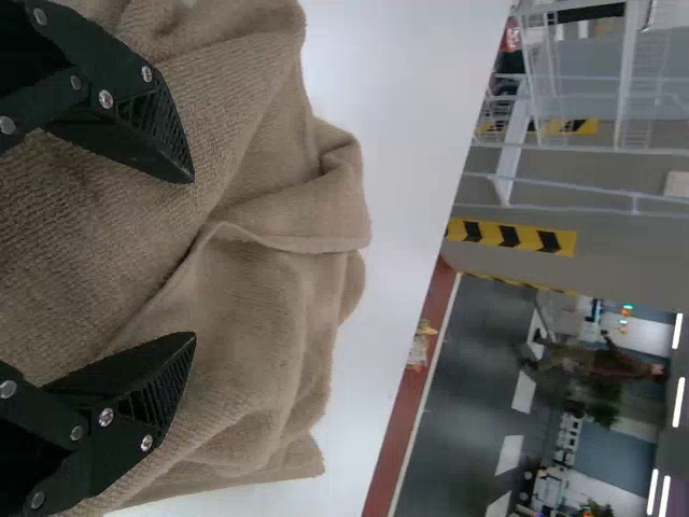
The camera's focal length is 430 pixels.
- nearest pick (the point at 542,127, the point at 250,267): point at 250,267
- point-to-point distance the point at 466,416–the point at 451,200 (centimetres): 389.6
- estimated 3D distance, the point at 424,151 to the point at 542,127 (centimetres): 204.4
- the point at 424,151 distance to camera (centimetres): 47.8
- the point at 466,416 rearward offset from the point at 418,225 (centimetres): 349.5
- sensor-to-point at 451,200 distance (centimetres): 56.6
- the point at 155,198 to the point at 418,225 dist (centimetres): 34.3
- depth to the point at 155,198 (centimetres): 19.3
